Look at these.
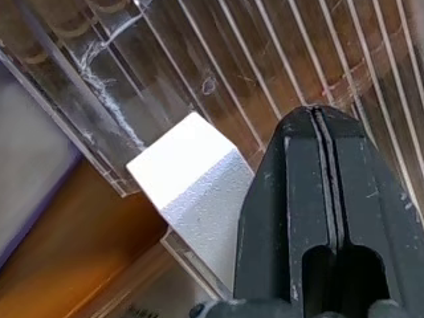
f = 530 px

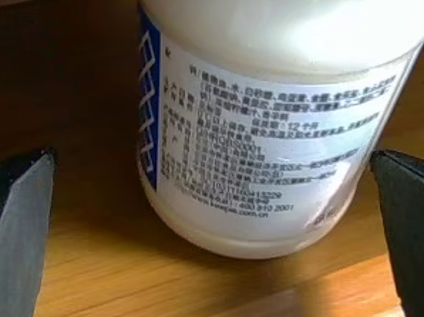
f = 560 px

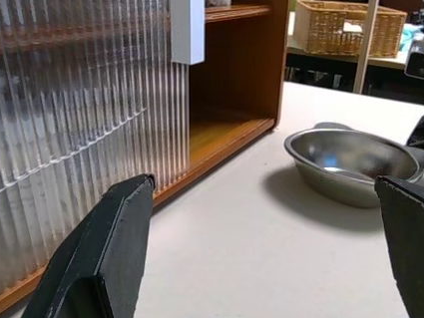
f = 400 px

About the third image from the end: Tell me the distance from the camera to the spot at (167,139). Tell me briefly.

Close to 0.109 metres.

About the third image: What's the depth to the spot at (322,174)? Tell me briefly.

Roughly 0.360 metres from the viewpoint.

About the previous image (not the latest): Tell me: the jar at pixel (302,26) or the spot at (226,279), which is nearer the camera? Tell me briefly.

Looks like the jar at pixel (302,26).

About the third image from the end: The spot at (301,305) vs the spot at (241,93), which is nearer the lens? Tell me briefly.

The spot at (301,305), I think.

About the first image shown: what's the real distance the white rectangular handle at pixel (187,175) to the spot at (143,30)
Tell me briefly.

Just about 0.034 metres.

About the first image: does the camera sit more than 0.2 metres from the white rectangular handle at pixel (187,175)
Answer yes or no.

No

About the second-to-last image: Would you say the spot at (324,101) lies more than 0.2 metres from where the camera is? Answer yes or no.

No

